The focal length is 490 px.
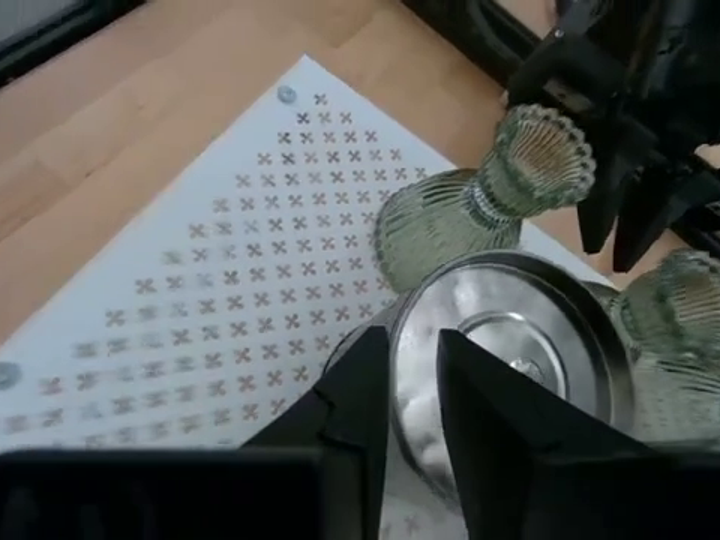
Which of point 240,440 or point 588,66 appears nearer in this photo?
point 240,440

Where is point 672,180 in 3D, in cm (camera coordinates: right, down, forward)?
(19.7, -5.6, 30.0)

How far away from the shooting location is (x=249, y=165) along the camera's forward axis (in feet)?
0.755

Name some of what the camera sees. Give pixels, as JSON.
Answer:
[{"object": "round silvery metal holder", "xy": [509, 353]}]

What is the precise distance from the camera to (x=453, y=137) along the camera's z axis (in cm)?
46.5

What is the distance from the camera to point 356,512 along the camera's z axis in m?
0.053

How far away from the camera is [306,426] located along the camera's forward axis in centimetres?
6.4

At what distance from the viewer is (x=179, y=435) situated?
185 mm

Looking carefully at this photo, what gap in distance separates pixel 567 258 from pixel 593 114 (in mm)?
99

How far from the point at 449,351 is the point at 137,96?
0.393m

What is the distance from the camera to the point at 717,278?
0.164 metres

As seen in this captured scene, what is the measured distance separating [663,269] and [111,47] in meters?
0.433

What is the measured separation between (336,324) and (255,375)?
41 millimetres

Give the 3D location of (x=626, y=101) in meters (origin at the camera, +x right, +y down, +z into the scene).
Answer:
(0.159, -0.101, 0.285)

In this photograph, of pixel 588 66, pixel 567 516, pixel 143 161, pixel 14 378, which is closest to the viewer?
pixel 567 516

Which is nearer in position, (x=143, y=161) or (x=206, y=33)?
(x=143, y=161)

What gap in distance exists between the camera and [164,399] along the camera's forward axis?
187 mm

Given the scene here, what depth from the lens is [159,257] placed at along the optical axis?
20.5 centimetres
